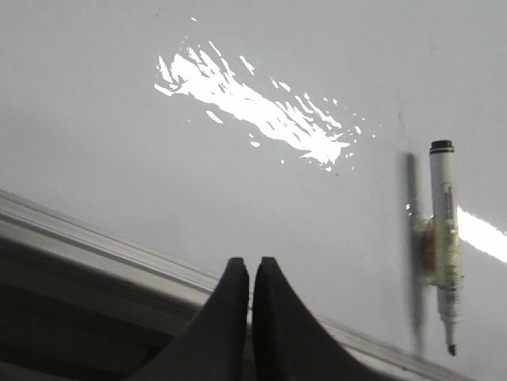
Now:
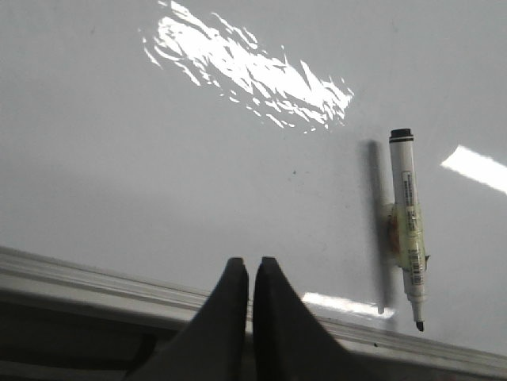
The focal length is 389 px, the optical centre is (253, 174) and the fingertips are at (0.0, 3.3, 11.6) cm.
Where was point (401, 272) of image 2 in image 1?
[434, 292]
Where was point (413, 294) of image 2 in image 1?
[447, 314]
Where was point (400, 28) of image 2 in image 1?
[438, 46]
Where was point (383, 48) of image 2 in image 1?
[420, 67]
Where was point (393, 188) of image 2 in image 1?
[431, 201]
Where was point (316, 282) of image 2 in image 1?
[351, 292]
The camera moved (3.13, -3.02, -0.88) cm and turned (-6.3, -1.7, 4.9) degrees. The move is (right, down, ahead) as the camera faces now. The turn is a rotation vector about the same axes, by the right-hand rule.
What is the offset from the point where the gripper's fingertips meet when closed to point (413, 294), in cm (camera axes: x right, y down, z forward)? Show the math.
Match in image 1: (447, 314)
Lens distortion: small
Without the rotation = (447, 314) rotated by (6.3, 1.7, -4.9) degrees = (465, 252)
Shift in x = 465 − 413 = 52 px
Pixels from centre = 465 − 253 = 212 px
Depth = (focal length × move right − pixels from centre × move ahead) / shift = (389 × 3.13 − 212 × (-0.88)) / 52 = (1217.57 − (-186.56)) / 52 = 1404.13 / 52 = 27.0 cm
Right of the camera ≈ 11.0 cm
Down from the camera ≈ 8.3 cm
Offset = (right, down, depth) − fingertips = (11.0, 8.3, 27.0) − (0.0, 3.3, 11.6) = (11.0, 5.0, 15.4) cm
Between the fingers? no
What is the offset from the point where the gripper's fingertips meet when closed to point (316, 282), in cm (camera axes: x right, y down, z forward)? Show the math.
Match in image 1: (351, 292)
Lens distortion: small
Without the rotation = (351, 292) rotated by (6.3, 1.7, -4.9) degrees = (368, 238)
Shift in x = 368 − 316 = 52 px
Pixels from centre = 368 − 253 = 115 px
Depth = (focal length × move right − pixels from centre × move ahead) / shift = (389 × 3.13 − 115 × (-0.88)) / 52 = (1217.57 − (-101.2)) / 52 = 1318.77 / 52 = 25.4 cm
Right of the camera = (x − centre x) × depth / focal length = (316 − 253) × 25.4 / 389 = 4.1 cm
Down from the camera = (y − centre y) × depth / focal length = (282 − 174) × 25.4 / 389 = 7.1 cm
Offset = (right, down, depth) − fingertips = (4.1, 7.1, 25.4) − (0.0, 3.3, 11.6) = (4.1, 3.8, 13.8) cm
Between the fingers? no
